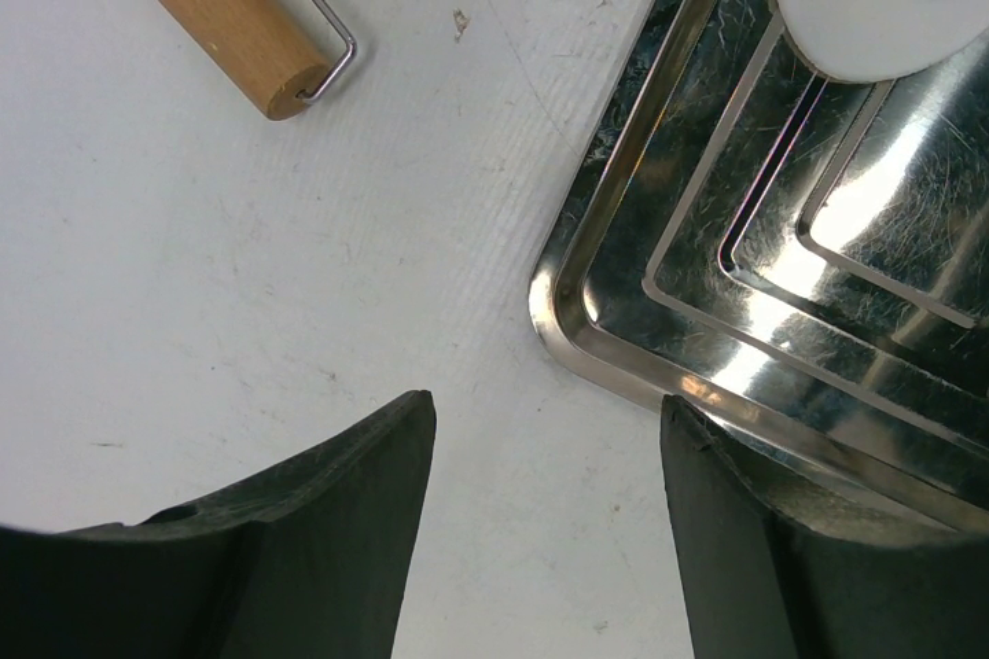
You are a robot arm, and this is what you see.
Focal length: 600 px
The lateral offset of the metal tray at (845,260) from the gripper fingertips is 4.5 in to the right.
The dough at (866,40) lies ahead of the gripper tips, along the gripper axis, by 5.0 in.
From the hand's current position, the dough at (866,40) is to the right.
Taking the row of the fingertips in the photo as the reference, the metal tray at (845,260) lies above it.
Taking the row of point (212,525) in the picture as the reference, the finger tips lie above it.
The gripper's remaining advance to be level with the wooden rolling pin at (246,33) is 5.0 in.
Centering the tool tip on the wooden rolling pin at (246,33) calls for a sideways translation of 4.2 in to the left.
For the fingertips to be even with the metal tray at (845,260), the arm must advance 3.5 in.
